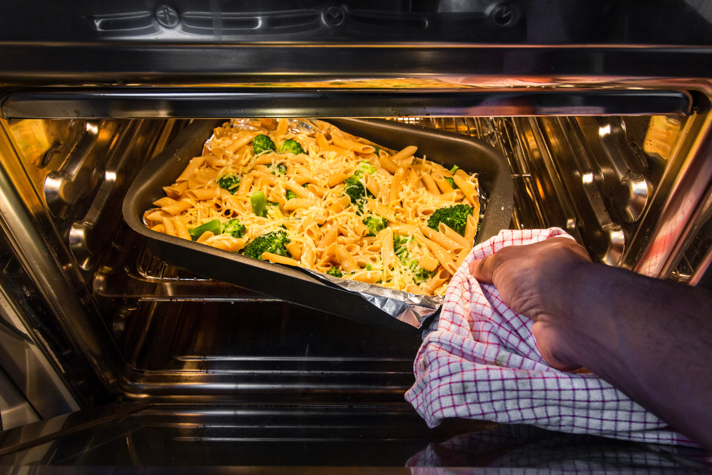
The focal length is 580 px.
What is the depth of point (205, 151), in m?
0.71
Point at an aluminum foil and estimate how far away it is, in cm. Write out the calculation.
Position in the image: (388, 299)
Opposite edges: (300, 268), (437, 310)
Size in pixels = √((437 − 300)² + (310 − 268)²) = 143 px
True size ≈ 12.6 cm
Distance from the camera = focal length × true size / size in pixels = 580 × 12.6 / 143 = 51.1 cm
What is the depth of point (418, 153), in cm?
70.8
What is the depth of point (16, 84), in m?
0.42
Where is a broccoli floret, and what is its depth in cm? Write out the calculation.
Position in the image: (359, 186)
Opposite edges: (357, 213), (363, 162)
Size in pixels = √((363 − 357)² + (213 − 162)²) = 51 px
True size ≈ 6.0 cm
Distance from the camera = focal length × true size / size in pixels = 580 × 6.0 / 51 = 68.2 cm
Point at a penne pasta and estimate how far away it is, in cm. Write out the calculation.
Position in the image: (323, 204)
Opposite edges: (166, 186), (476, 229)
Size in pixels = √((476 − 166)² + (229 − 186)²) = 313 px
True size ≈ 35.4 cm
Distance from the camera = focal length × true size / size in pixels = 580 × 35.4 / 313 = 65.6 cm
